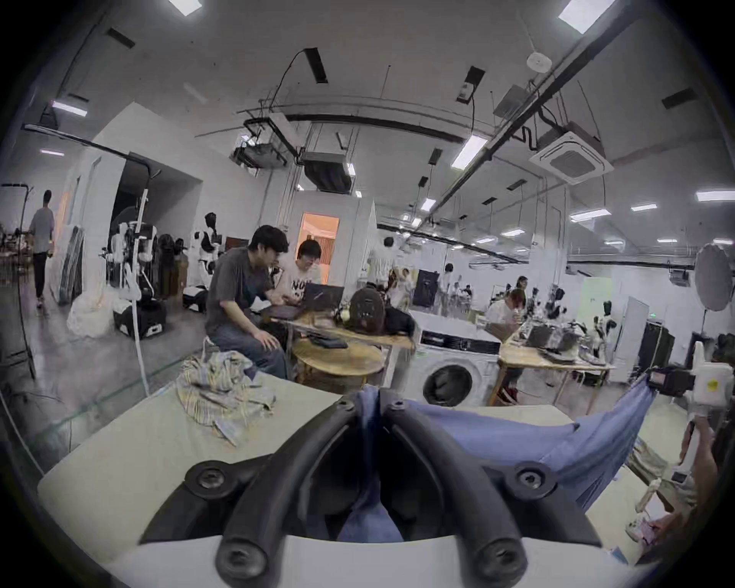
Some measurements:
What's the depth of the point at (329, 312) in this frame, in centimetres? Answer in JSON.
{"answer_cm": 151}

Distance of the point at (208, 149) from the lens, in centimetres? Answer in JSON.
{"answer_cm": 303}

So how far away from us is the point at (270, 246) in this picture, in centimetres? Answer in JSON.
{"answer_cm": 127}

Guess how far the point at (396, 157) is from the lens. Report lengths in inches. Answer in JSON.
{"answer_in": 259}

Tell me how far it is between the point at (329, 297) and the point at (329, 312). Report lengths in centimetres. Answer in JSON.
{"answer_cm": 11}

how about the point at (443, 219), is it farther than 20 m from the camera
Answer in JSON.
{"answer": false}

